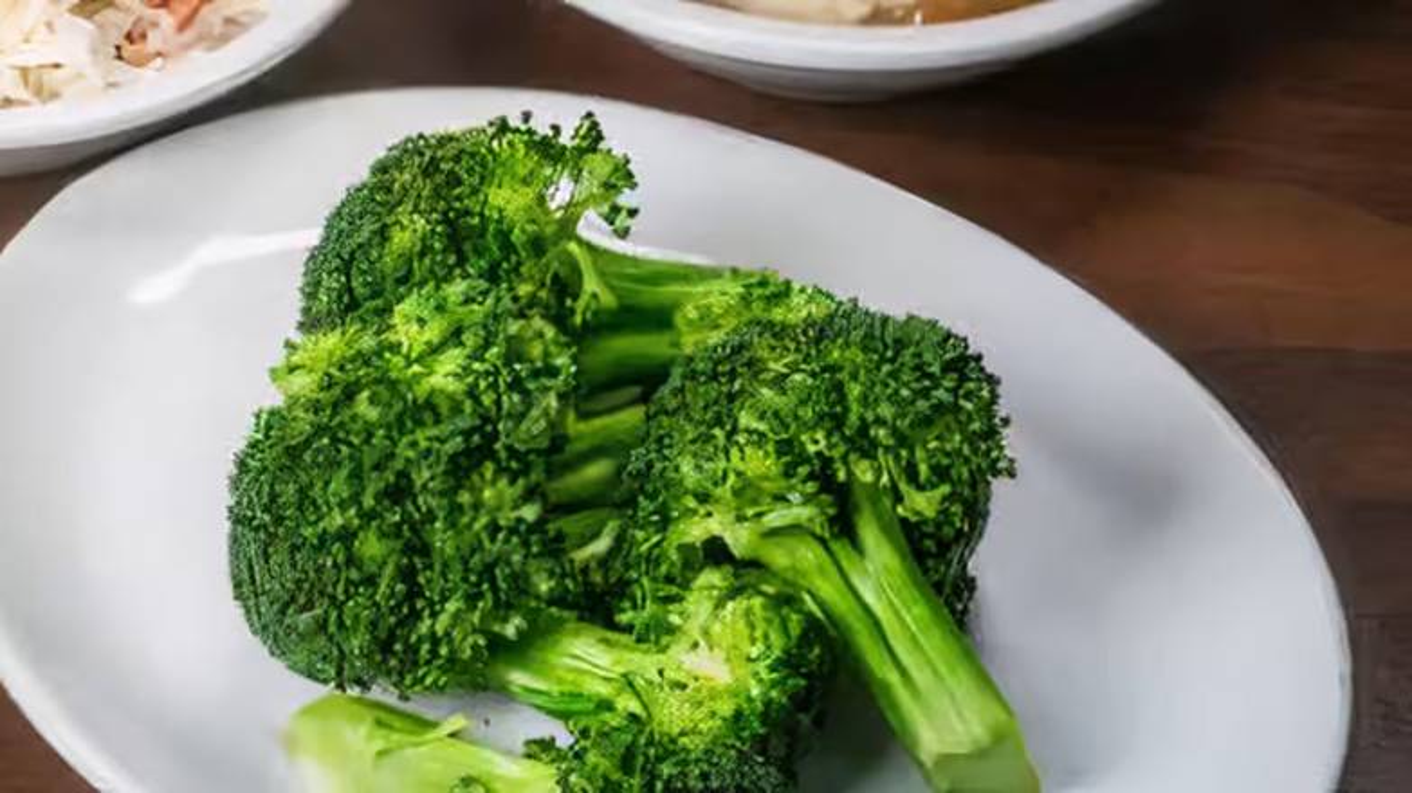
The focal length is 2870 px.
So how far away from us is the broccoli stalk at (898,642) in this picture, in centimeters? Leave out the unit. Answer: 47.2
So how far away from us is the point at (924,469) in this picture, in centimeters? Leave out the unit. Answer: 48.2
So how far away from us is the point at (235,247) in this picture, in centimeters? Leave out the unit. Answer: 56.9
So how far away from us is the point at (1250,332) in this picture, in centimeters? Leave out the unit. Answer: 60.4
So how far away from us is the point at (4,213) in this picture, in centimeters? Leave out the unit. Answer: 60.2
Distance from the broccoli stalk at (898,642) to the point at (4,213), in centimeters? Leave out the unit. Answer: 23.5
